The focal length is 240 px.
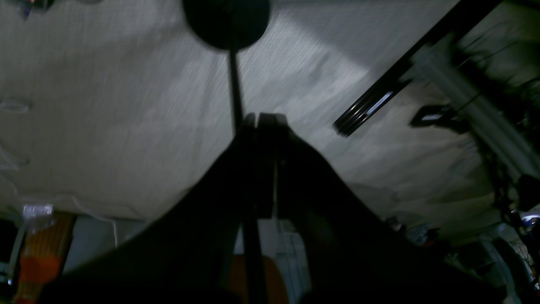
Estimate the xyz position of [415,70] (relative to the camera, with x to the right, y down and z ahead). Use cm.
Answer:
(14.4, -8.0, 23.6)

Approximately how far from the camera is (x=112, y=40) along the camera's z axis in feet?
0.648

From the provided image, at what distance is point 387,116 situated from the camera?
279mm

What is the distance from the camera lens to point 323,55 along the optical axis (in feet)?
0.706

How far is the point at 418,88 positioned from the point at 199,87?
8.95 inches

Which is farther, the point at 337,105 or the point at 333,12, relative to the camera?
the point at 337,105

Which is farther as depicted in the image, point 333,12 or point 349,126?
point 349,126

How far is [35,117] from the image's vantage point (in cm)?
24.2

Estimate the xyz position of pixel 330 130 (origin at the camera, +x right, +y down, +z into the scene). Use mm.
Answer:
(73, -26, 287)

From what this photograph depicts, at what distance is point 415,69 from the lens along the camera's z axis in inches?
9.28

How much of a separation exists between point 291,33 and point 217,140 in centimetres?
15.6

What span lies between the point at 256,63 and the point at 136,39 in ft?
0.333

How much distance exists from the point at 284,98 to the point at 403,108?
138 millimetres

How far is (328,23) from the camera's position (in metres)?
0.194

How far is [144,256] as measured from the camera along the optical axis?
0.161 feet

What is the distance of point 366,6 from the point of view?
18.7cm

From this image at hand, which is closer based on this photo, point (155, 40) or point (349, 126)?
point (155, 40)

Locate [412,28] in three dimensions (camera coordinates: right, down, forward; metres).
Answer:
(0.122, -0.106, 0.205)

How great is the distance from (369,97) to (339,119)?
0.038 meters

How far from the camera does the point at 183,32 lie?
0.658 feet

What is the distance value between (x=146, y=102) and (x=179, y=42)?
3.02 inches
